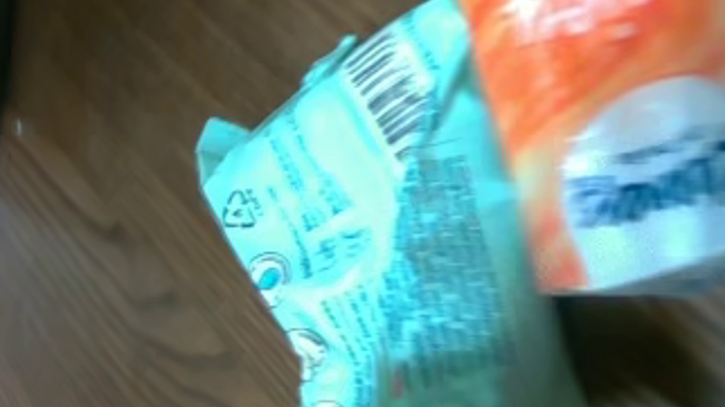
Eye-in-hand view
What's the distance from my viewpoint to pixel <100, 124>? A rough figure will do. About 10 inches.
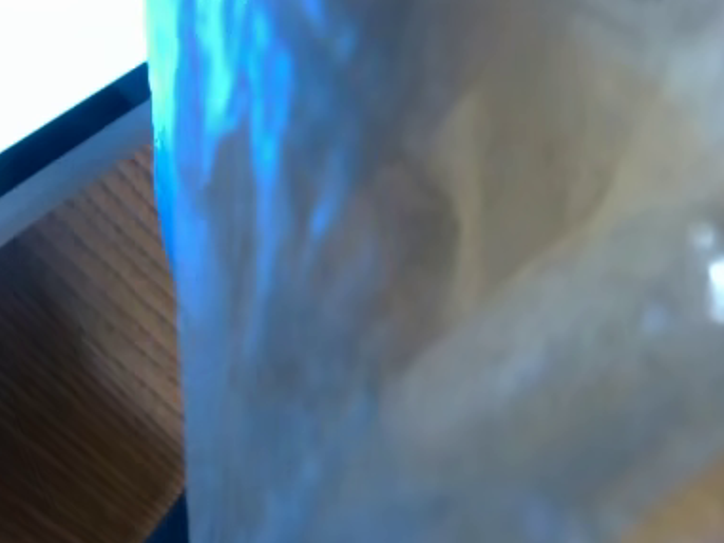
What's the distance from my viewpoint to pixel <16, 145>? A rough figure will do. About 5 inches.
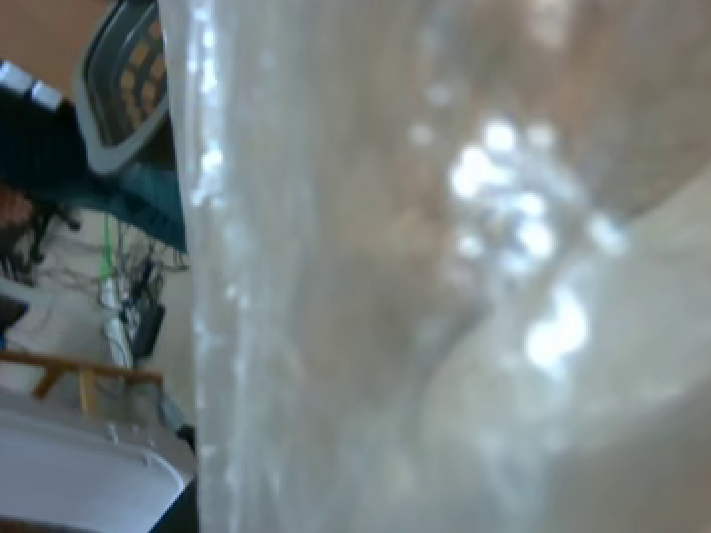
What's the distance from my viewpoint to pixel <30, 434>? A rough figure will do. About 15 inches.
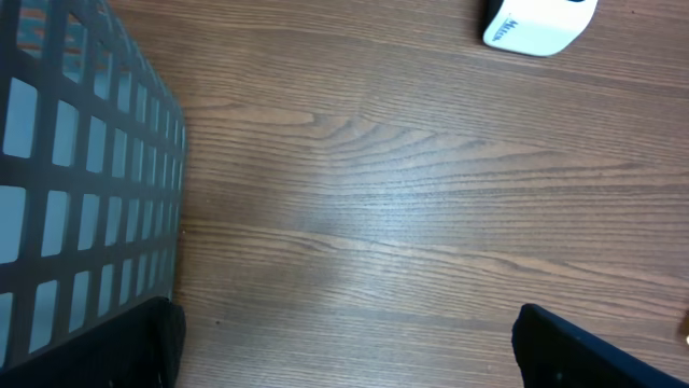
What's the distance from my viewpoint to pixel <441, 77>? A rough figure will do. About 15 inches.
